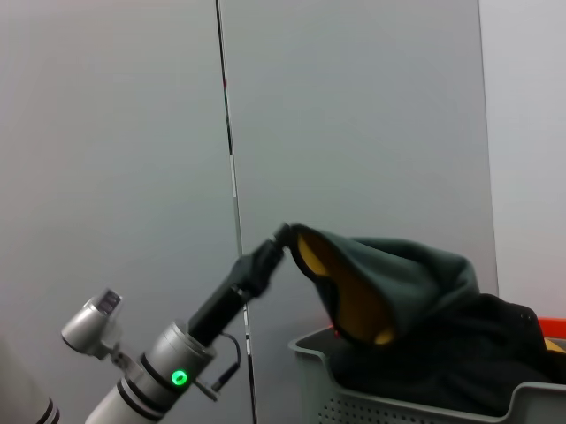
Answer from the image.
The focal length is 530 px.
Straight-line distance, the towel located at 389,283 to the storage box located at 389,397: 11.3 cm.
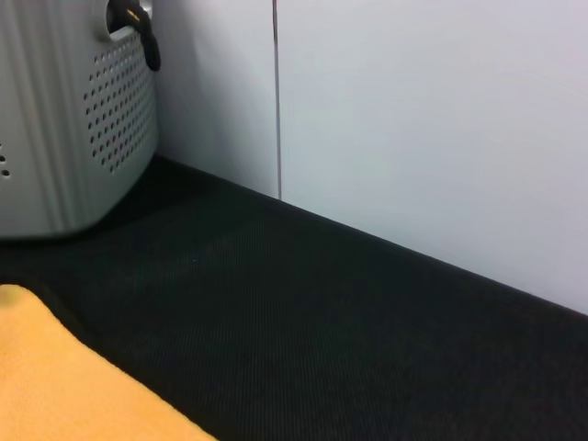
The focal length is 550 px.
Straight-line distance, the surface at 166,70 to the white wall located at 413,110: 28.2 cm.
